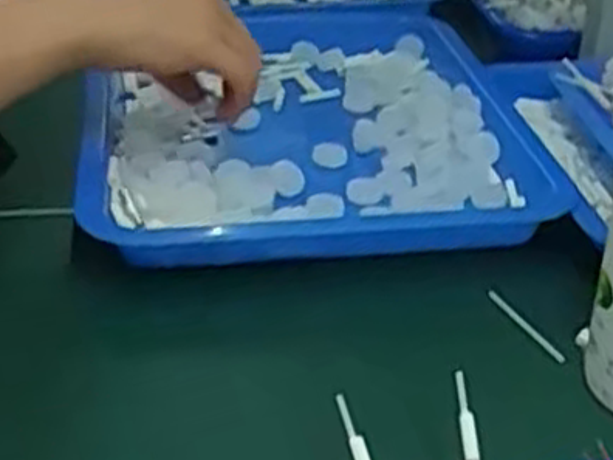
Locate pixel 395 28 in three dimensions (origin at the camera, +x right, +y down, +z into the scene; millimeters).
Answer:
(70, -158, 835)

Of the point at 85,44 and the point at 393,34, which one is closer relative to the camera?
the point at 85,44

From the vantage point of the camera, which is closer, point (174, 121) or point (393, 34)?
point (174, 121)

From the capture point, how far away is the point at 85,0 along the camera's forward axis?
0.564 metres

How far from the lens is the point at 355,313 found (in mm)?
551

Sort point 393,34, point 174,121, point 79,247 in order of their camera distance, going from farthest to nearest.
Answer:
point 393,34, point 174,121, point 79,247

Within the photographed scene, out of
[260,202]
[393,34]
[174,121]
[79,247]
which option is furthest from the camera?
[393,34]

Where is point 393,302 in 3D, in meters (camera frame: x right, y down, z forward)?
(0.045, 0.037, 0.557)

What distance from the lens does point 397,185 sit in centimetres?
63.8

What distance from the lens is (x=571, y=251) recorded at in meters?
0.560

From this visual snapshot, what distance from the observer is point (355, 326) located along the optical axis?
1.797 feet

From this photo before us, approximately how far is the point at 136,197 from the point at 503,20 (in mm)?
404

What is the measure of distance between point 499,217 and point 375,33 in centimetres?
31.0

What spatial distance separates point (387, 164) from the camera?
66.4cm

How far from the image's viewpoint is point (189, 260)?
557 millimetres

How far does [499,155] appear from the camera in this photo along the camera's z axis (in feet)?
2.141

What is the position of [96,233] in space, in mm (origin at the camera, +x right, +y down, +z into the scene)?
(-104, 1, 549)

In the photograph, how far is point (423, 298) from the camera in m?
0.558

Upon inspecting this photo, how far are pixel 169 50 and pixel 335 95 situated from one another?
0.198 m

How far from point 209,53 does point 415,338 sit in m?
0.194

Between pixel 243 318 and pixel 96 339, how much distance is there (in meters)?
0.071

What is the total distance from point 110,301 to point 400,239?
0.496 ft

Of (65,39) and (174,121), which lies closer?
(65,39)
